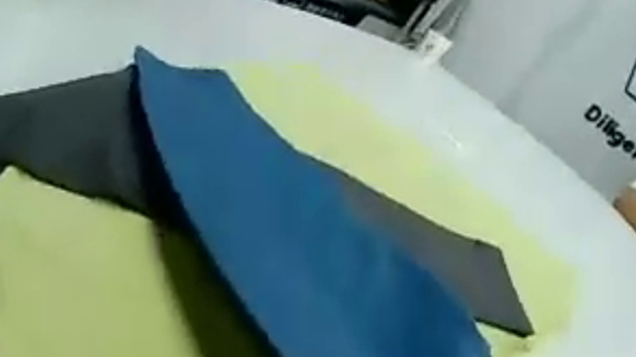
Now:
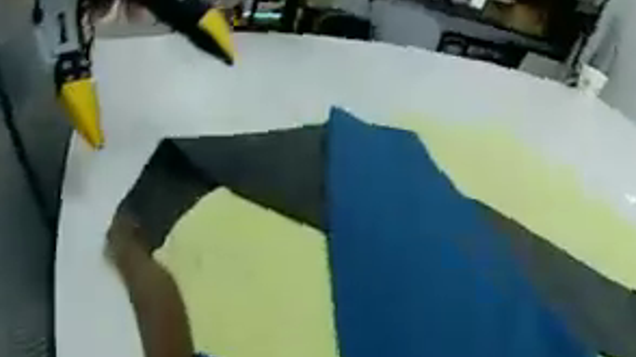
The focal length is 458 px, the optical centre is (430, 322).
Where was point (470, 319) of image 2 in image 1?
[316, 298]
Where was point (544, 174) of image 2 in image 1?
[385, 134]
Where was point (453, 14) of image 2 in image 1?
out of view
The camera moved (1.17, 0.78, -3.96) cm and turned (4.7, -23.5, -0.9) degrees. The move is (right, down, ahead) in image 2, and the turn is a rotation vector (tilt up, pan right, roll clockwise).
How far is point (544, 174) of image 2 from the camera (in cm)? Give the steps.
Match in image 1: (385, 134)
Lens distortion: too large to triangulate
Depth: about 45.8 cm
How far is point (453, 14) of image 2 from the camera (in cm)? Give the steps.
Match in image 1: out of view, so can't triangulate
Depth: about 202.9 cm
